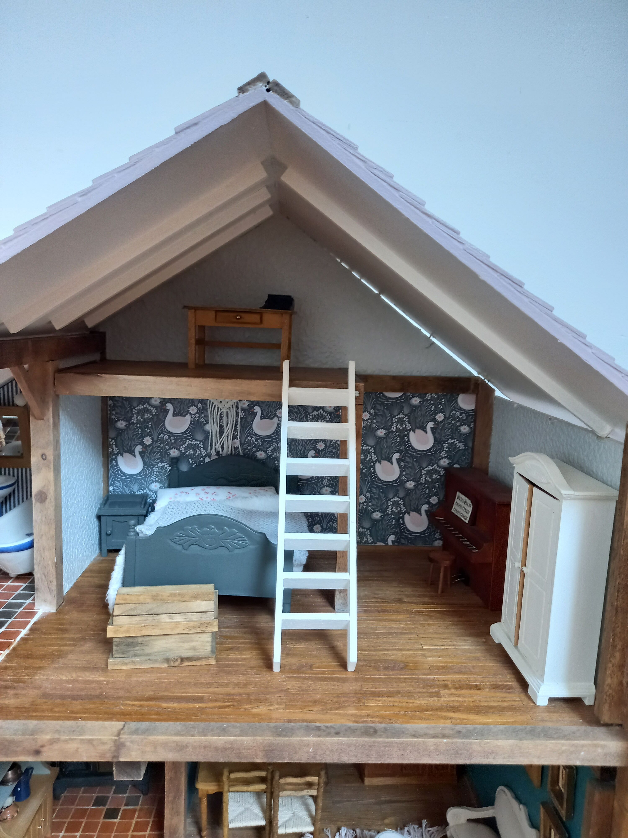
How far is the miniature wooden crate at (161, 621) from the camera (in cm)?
48.6
